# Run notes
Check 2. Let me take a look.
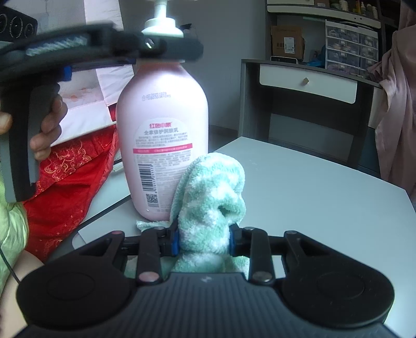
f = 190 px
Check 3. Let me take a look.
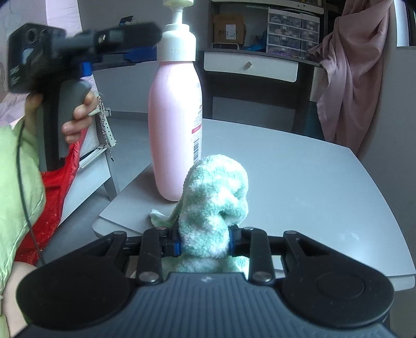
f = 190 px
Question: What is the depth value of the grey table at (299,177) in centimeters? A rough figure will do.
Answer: 31 cm

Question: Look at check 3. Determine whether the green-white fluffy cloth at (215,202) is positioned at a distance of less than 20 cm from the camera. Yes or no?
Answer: yes

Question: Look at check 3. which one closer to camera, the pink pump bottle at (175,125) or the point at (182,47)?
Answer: the point at (182,47)

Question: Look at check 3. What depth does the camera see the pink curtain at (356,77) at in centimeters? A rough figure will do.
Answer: 74 cm

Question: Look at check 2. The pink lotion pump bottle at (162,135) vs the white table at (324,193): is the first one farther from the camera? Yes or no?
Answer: no

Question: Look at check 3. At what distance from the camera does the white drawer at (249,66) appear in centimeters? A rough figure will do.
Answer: 100 cm

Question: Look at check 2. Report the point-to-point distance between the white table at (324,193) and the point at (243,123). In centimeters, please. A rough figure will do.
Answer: 105 cm

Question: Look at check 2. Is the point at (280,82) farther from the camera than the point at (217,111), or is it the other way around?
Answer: the point at (217,111)

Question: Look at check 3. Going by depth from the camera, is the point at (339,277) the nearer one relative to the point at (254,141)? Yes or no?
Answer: yes

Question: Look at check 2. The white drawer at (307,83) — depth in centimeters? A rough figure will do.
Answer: 86 cm

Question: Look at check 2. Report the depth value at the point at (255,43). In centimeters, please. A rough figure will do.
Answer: 142 cm

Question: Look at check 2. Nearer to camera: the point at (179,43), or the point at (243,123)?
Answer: the point at (179,43)

